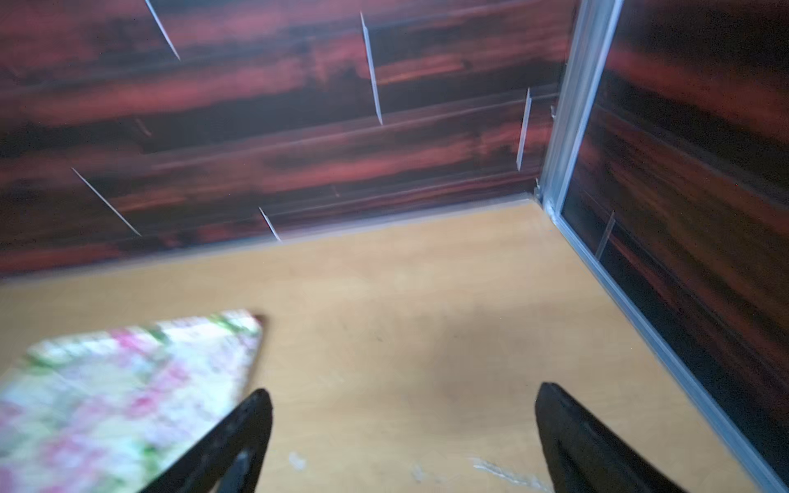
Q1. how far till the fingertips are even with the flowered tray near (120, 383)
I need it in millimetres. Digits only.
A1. 153

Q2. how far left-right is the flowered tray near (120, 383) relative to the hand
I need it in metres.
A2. left: 0.326

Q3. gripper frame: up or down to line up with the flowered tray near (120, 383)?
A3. down

